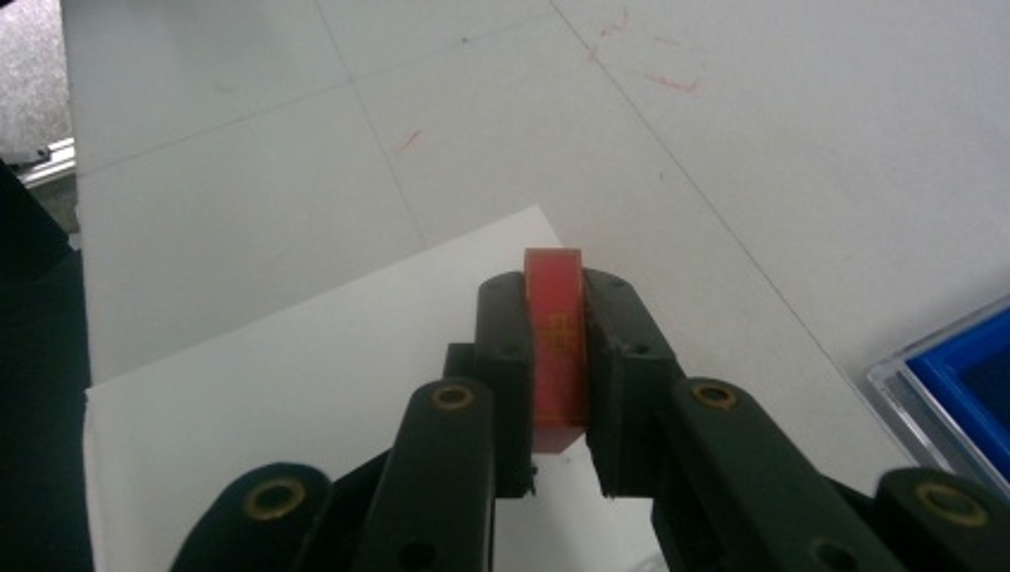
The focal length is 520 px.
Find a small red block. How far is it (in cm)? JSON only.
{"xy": [553, 342], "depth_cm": 9.3}
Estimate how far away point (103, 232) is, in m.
0.177
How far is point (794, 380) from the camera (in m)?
0.145
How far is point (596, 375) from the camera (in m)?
0.084
